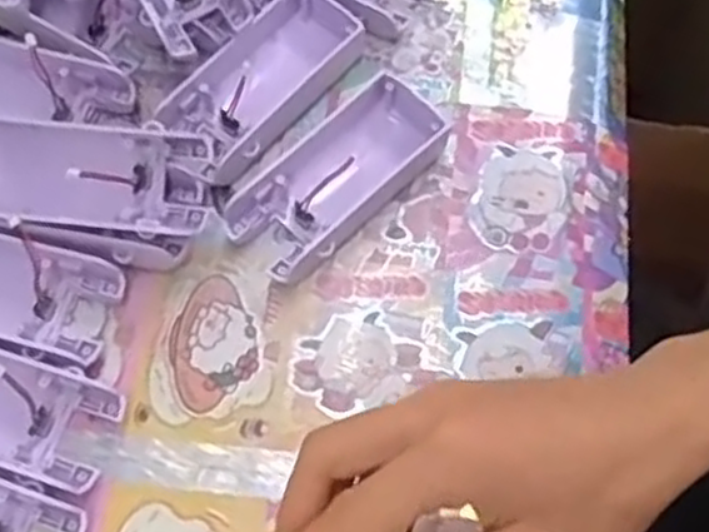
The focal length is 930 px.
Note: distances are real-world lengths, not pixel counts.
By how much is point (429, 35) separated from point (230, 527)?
0.856 feet

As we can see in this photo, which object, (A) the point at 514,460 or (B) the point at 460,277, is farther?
(B) the point at 460,277

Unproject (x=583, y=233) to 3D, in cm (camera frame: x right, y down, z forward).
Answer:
(11.0, -1.6, 44.3)

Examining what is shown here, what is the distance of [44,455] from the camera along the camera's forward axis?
0.40m

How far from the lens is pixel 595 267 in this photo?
439 millimetres

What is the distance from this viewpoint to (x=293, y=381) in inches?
16.26

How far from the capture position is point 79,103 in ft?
1.50

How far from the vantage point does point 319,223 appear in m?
0.43

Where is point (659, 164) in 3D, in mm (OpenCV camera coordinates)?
(252, -84, 753)

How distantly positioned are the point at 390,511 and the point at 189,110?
0.24 m

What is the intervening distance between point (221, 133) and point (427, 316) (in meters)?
0.14

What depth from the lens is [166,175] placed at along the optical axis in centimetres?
43.0

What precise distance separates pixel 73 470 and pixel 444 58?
0.26m

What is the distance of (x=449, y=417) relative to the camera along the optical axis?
0.964 ft

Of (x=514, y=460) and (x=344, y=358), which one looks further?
(x=344, y=358)

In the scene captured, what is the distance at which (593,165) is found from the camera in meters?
0.46

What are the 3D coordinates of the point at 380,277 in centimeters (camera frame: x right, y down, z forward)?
(1.2, 0.5, 43.2)

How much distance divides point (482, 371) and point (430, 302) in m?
0.04

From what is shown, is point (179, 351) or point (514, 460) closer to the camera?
point (514, 460)

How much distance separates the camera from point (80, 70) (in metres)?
0.45
